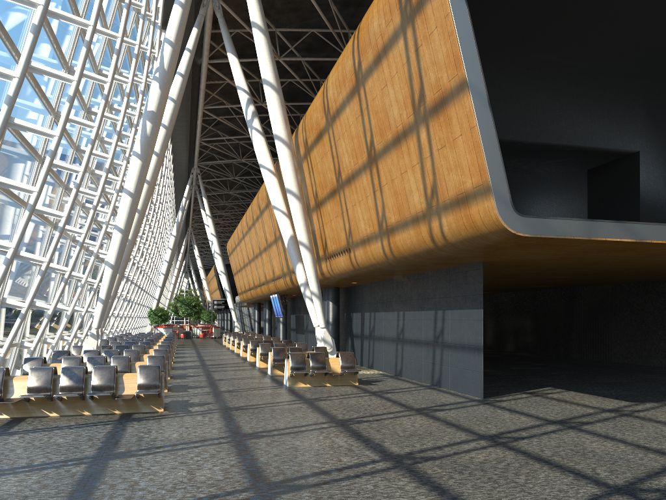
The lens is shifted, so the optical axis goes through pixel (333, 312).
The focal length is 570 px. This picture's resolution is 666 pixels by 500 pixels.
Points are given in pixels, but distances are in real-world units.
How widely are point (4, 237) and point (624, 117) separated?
53.7 ft

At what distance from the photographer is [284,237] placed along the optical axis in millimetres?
21105

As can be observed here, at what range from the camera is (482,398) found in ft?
41.6

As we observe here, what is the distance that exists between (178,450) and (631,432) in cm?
685

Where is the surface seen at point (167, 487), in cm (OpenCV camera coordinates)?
(-174, 184, 601)

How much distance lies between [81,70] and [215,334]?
40.5 meters

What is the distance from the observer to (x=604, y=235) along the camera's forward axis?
9.20m

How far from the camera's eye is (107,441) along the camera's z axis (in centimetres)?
826

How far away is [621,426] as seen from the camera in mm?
9476

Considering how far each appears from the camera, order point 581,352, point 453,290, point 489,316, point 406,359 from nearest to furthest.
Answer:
point 453,290
point 406,359
point 581,352
point 489,316

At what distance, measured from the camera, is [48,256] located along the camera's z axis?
43.0ft

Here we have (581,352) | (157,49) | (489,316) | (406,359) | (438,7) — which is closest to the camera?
(438,7)

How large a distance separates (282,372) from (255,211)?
543 inches

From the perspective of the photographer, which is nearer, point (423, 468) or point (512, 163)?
point (423, 468)

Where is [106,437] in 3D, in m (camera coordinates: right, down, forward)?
(-3.36, 1.87, 8.53)

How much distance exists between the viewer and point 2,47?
9699 millimetres

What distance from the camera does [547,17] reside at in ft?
41.2

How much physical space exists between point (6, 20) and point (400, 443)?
9392 mm

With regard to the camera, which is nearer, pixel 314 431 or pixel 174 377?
pixel 314 431

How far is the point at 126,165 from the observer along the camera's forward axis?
1869cm

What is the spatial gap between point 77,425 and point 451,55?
27.7ft

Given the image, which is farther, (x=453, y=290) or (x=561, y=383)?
(x=561, y=383)

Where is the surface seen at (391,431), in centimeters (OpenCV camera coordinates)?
(92, 187, 898)
